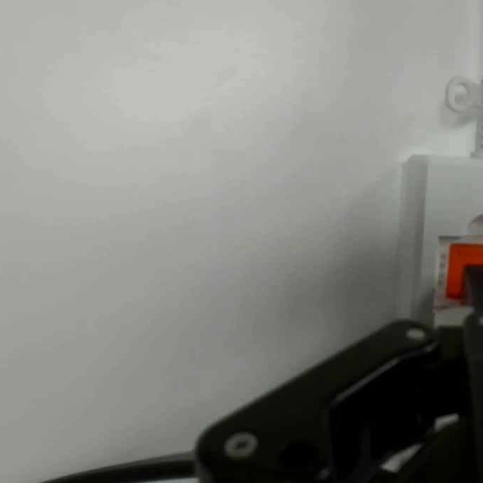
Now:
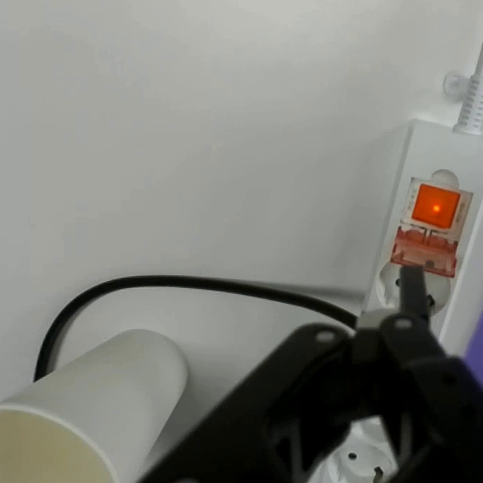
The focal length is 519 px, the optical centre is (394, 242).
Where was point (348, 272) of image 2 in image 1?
hidden
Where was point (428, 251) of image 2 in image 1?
out of view
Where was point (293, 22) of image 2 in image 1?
[206, 51]
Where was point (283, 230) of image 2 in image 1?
[245, 360]
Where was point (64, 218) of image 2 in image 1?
out of view
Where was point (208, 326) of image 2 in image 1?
out of view
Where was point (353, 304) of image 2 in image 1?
hidden
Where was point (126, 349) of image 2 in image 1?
out of view
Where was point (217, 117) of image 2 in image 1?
[111, 213]
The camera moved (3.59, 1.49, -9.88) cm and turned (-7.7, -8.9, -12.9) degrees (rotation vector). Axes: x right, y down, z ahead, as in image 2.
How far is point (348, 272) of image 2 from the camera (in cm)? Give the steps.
Match in image 1: hidden, so can't triangulate
Estimated depth ≈ 32.7 cm
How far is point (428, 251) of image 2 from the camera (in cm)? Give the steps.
Match in image 1: out of view, so can't triangulate
Estimated depth ≈ 28.1 cm
